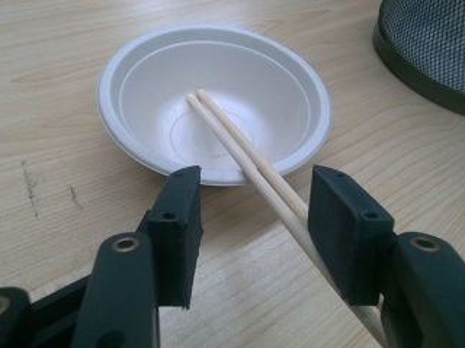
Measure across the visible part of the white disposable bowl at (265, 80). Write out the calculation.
True span ≈ 13.1 cm
Opposite edges: (98, 105), (330, 105)
Apparent span = 330 - 98 = 232 px
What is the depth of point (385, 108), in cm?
26.1
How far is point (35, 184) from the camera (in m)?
0.180
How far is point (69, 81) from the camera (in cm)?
23.4
